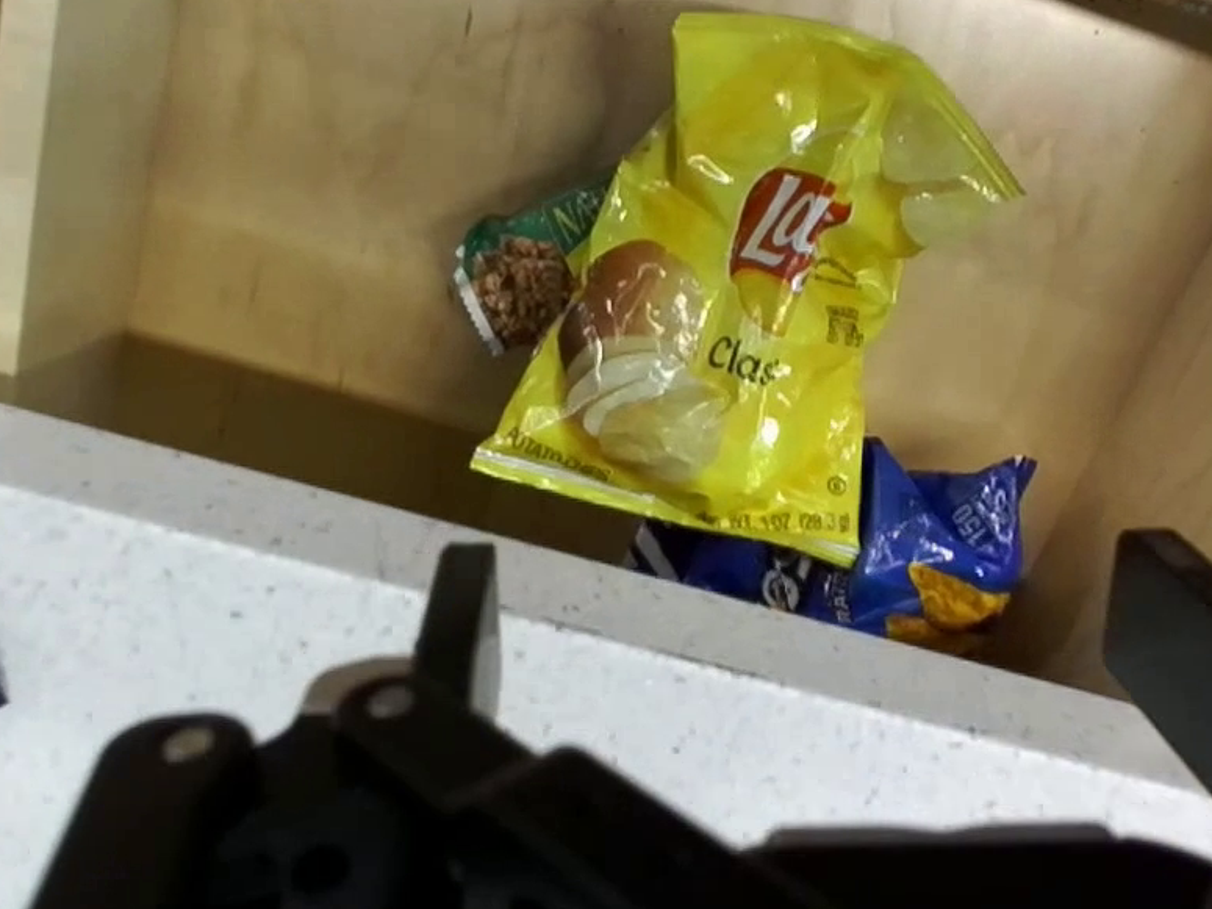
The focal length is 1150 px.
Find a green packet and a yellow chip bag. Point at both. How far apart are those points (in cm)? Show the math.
Green packet: at (526, 271), depth ~ 36.8 cm
Yellow chip bag: at (745, 310), depth ~ 34.1 cm
Offset across the image ~ 6.8 cm
Depth offset = 36.8 - 34.1 = 2.7 cm
Total distance = sqrt(offset across the image**2 + depth offset**2) = sqrt(6.8**2 + 2.7**2) = 7.3 cm
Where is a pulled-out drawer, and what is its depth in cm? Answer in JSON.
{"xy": [330, 91], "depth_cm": 36.9}
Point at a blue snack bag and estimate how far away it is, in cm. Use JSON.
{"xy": [940, 529], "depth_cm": 38.5}
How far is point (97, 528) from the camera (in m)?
0.256
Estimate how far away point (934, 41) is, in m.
0.362
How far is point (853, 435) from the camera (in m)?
0.380
